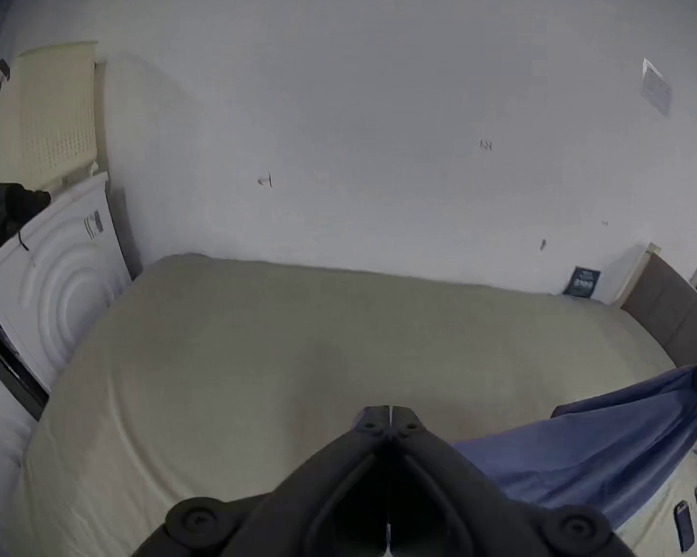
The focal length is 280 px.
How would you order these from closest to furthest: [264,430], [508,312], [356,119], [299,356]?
[264,430] → [299,356] → [356,119] → [508,312]

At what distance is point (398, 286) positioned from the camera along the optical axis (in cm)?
87.4

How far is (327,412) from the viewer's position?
0.490 metres

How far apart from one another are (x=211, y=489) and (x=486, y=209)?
100.5 centimetres

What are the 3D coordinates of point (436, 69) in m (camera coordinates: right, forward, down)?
(0.212, 0.590, -0.577)

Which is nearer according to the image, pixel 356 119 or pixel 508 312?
pixel 356 119

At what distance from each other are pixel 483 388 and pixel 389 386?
0.220 metres

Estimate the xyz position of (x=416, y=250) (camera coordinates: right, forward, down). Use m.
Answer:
(0.226, 0.906, -0.097)

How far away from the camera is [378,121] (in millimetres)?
695

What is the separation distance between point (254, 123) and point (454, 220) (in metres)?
0.693

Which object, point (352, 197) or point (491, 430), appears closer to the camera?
point (491, 430)

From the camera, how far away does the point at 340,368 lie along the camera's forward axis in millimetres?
583

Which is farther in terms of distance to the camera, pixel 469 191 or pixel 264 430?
pixel 469 191

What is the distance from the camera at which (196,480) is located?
0.345m

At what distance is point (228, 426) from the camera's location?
44.2 centimetres

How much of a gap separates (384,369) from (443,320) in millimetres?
263

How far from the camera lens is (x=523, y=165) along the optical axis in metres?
0.701

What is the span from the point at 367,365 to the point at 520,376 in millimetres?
390

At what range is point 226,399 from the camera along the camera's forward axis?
48.9cm

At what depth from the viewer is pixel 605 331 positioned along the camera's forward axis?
2.332 feet

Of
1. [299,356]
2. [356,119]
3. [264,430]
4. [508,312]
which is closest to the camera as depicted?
[264,430]

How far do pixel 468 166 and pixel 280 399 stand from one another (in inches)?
31.12

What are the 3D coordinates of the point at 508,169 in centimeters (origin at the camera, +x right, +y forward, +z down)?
(48.0, 71.6, -35.1)
